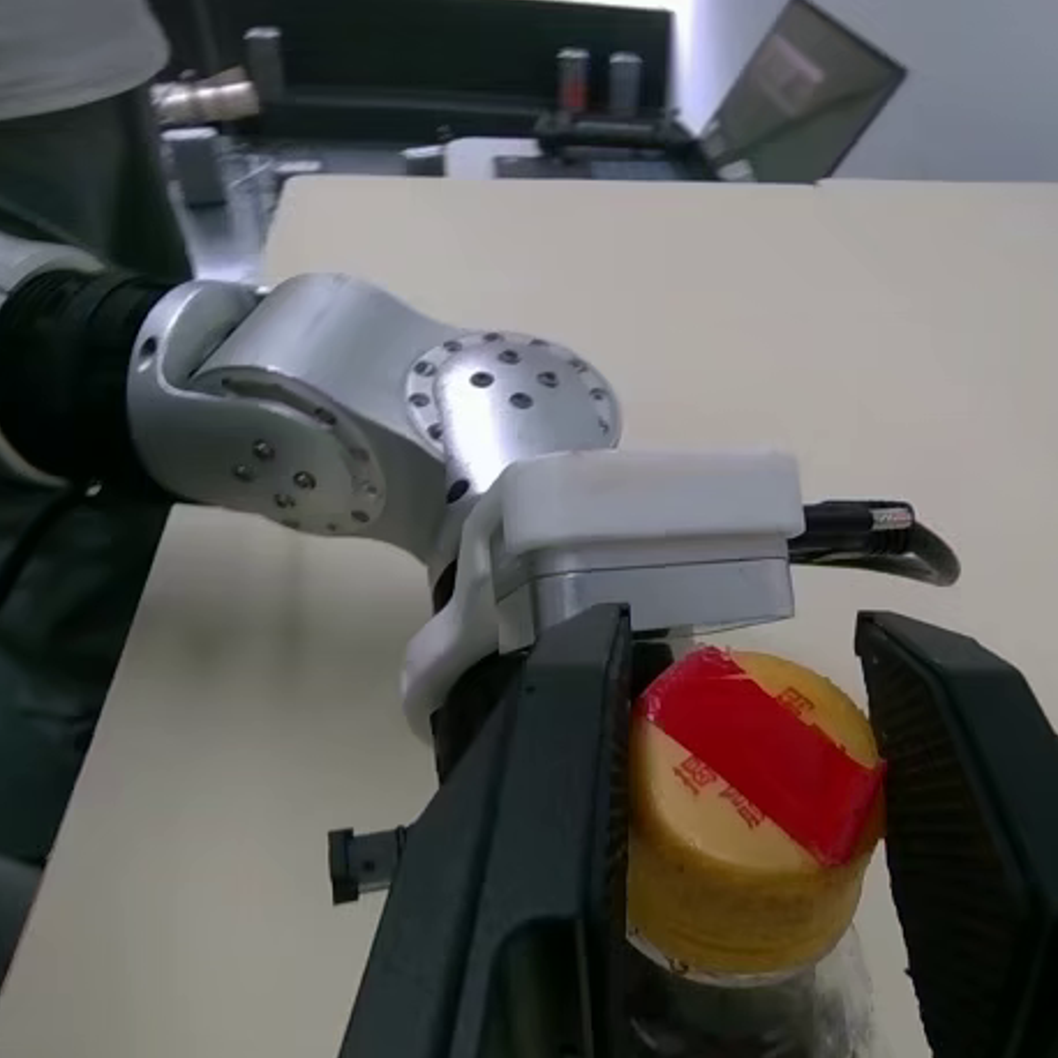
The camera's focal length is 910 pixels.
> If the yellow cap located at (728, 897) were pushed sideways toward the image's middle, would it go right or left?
left
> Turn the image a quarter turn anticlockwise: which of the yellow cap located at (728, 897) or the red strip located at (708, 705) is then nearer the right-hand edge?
the yellow cap
